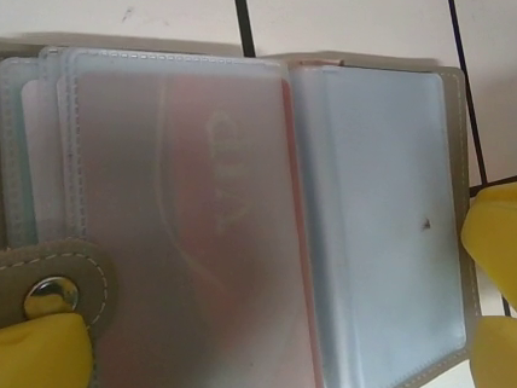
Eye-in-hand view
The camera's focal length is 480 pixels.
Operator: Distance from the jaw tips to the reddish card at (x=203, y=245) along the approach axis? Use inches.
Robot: About 0.8 inches, forward only.
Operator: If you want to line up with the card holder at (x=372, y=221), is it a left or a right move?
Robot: I'd say right.
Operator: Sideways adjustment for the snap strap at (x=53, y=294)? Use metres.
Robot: For the snap strap at (x=53, y=294): 0.043 metres to the left.
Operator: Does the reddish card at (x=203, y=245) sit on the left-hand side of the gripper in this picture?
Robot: yes
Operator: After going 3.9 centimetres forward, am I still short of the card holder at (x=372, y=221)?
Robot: yes
